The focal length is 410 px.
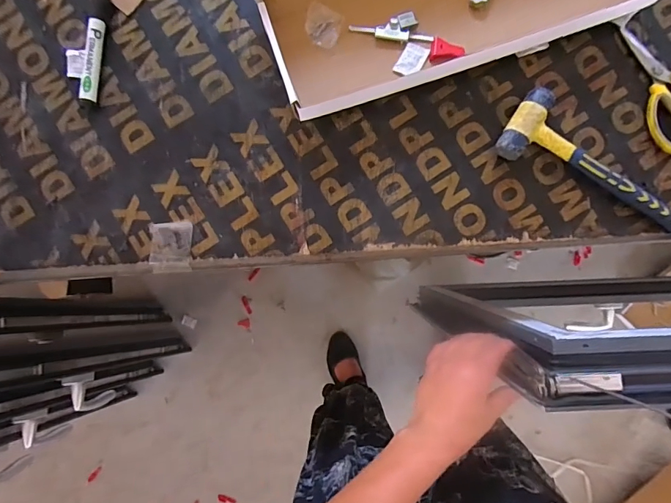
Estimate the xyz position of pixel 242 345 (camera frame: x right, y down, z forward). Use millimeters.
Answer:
(-289, 290, 1262)

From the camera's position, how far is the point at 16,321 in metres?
0.683

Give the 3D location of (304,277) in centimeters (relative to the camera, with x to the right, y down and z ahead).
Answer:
(-9.7, 8.1, 126.7)

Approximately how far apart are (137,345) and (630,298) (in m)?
1.270

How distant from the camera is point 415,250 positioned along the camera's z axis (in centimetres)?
45.7

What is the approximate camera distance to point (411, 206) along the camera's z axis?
1.496 ft

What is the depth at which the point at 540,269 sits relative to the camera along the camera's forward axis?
1.272 meters

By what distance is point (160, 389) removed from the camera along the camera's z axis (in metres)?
1.265

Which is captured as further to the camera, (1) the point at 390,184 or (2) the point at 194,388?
(2) the point at 194,388

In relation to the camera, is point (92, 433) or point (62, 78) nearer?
point (62, 78)

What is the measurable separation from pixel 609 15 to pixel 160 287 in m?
1.238

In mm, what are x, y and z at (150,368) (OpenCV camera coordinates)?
(-538, 341, 1186)

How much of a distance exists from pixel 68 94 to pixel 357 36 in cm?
33.6

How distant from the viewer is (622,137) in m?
0.460

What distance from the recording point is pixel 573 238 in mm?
458

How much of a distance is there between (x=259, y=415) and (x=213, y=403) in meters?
0.152

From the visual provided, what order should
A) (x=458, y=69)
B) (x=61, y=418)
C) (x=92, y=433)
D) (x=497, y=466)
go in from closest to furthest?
(x=458, y=69), (x=497, y=466), (x=61, y=418), (x=92, y=433)

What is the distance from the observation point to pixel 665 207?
1.460ft

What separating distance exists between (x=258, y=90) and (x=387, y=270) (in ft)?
2.295

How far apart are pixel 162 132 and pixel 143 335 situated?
706mm

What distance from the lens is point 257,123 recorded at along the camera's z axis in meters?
0.462

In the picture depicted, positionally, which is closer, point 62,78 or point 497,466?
point 62,78

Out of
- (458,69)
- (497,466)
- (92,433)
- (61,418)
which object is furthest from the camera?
(92,433)
